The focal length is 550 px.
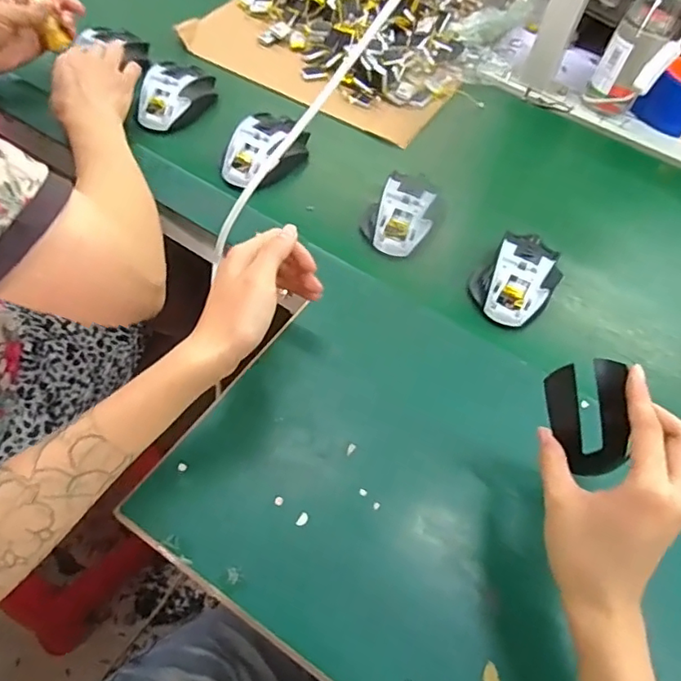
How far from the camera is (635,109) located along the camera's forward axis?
28.52 inches

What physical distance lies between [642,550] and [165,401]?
301 millimetres

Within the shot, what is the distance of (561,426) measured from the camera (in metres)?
0.363

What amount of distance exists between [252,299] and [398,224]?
236 mm

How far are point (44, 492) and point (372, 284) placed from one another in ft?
1.078

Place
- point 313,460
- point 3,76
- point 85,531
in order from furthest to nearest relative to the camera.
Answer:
point 85,531
point 3,76
point 313,460

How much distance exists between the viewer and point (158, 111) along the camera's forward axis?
63.6 centimetres

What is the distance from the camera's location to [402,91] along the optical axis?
0.692 m

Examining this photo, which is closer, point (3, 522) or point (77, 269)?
point (3, 522)

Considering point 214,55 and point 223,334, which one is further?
point 214,55

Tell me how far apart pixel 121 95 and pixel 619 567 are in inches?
24.29

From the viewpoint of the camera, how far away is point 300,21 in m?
0.775

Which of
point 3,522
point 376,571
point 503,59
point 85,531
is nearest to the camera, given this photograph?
point 3,522

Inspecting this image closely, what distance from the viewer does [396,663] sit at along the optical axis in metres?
0.358

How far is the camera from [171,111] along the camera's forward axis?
630mm

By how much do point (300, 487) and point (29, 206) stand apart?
276 mm

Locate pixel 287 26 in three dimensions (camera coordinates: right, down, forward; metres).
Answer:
(-0.072, -0.430, 0.755)

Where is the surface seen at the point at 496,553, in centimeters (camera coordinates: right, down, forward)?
(11.7, 15.9, 41.1)

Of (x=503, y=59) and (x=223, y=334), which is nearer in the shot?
(x=223, y=334)

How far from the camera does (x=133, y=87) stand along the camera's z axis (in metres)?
0.604

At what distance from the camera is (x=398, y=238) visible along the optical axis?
1.829ft

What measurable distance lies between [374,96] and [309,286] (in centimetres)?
37.4

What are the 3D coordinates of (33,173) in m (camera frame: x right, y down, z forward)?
(-0.217, -0.118, 0.390)
